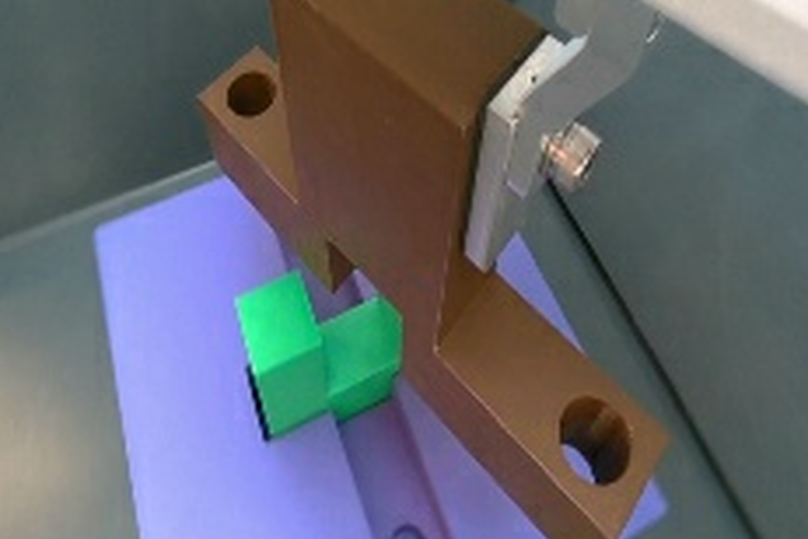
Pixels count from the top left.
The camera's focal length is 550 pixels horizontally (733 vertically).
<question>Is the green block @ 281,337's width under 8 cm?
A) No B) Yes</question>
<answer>B)</answer>
